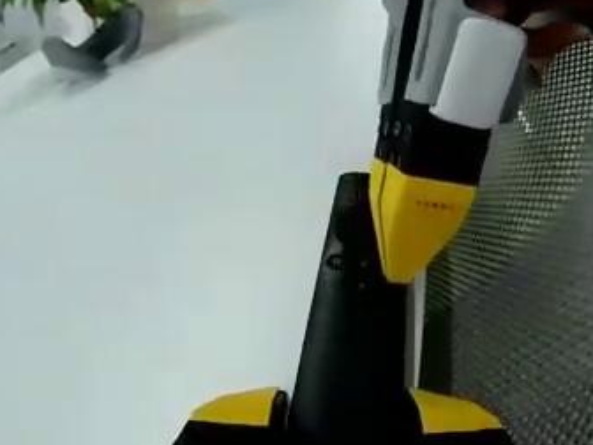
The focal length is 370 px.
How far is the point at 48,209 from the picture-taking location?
23.0cm

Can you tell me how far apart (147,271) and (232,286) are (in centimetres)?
4.8

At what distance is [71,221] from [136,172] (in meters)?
0.060

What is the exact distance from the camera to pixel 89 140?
0.302 meters

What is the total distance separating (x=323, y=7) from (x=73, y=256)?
649mm

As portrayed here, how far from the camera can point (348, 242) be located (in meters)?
0.151

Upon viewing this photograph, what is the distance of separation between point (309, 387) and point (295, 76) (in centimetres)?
31.2

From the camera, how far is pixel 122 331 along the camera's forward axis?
0.153 m

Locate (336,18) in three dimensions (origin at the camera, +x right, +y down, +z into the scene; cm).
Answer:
(5.8, -34.0, 55.4)

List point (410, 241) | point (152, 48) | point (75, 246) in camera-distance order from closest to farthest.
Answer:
point (410, 241) → point (75, 246) → point (152, 48)

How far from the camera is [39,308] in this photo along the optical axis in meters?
0.165

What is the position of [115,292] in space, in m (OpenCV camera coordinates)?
(-0.092, 0.035, 0.170)

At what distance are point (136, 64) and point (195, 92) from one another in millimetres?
207

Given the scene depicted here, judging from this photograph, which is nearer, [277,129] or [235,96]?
[277,129]

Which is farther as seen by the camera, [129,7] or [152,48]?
[152,48]

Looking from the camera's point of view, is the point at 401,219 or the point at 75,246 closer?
the point at 401,219

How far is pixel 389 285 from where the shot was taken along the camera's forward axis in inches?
5.46

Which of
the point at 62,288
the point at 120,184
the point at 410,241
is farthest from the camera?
the point at 120,184

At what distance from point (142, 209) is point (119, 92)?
0.250 m

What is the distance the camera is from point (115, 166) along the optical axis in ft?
0.849

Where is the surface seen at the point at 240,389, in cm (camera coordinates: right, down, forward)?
(-2.2, 6.2, 13.0)

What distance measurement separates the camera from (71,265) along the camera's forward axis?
0.611 ft

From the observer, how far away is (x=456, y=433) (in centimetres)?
7.4
